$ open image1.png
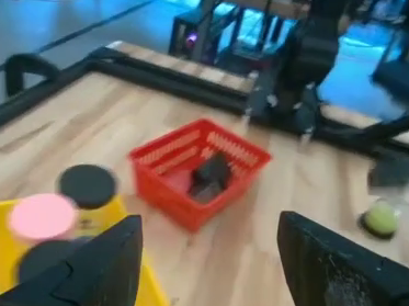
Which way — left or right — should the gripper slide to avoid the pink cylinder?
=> right
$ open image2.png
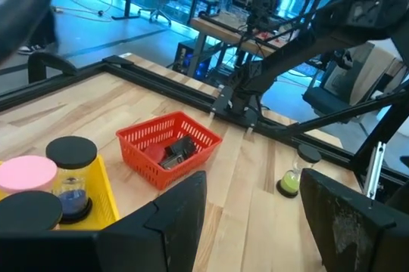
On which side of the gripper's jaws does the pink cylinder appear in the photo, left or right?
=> left
